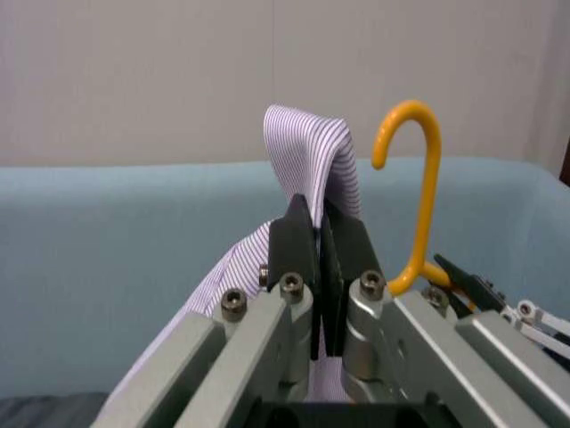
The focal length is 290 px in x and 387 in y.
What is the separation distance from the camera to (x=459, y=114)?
69.8 cm

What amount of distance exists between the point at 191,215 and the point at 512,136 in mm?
790

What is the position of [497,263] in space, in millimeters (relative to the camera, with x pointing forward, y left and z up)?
(684, -515, -84)

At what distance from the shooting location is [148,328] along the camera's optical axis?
0.629m

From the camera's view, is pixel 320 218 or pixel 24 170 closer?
pixel 320 218

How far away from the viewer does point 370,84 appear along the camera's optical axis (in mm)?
672

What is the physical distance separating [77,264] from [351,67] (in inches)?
26.74

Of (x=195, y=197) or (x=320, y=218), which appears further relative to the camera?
(x=195, y=197)

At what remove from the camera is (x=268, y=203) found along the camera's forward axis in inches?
23.65

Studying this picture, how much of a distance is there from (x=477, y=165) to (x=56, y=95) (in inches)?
36.78

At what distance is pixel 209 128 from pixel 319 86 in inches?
10.37

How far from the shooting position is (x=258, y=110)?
0.669 m

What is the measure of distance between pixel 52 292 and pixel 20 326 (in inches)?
3.83

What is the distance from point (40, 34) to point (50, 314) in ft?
1.415

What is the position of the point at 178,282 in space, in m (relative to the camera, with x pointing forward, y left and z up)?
(0.614, 0.221, -0.105)

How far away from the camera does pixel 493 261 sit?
2.253 feet

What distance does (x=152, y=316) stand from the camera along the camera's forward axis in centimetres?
62.5

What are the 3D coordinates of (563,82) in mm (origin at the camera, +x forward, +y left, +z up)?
(699, -685, 245)

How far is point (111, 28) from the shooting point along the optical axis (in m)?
0.585

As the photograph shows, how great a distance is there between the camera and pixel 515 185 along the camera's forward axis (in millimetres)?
667

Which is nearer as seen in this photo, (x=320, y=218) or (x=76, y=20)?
(x=320, y=218)
